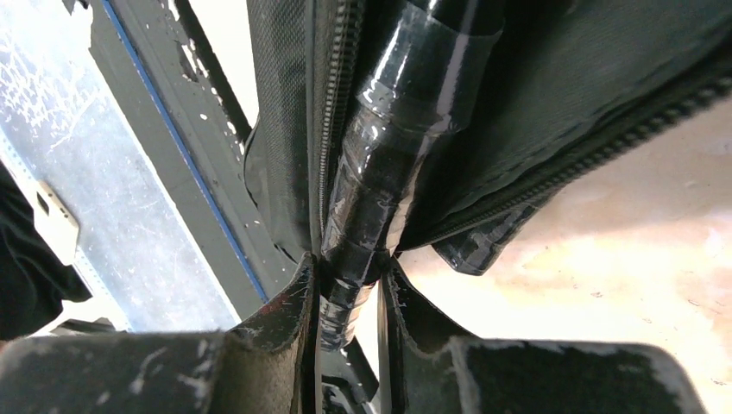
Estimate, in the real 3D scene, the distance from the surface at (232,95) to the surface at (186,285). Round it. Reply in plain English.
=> distance from the surface at (232,95) to the surface at (186,285) is roughly 24 cm
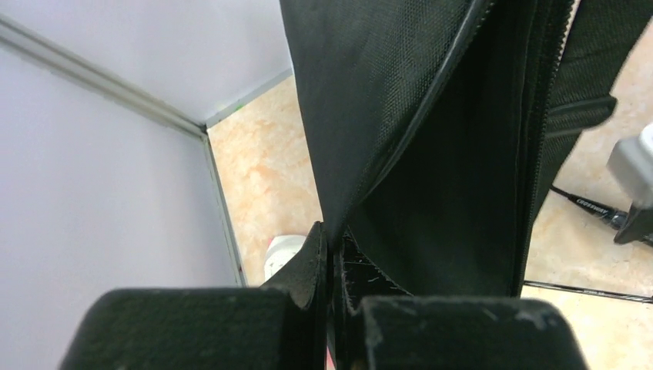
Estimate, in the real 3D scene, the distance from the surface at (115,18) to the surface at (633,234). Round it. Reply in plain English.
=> distance from the surface at (115,18) to the surface at (633,234) is roughly 71 cm
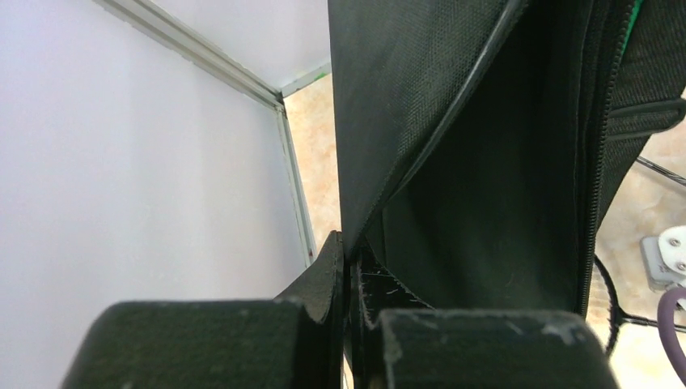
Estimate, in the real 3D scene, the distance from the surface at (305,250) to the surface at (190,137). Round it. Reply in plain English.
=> distance from the surface at (305,250) to the surface at (190,137) is roughly 27 cm
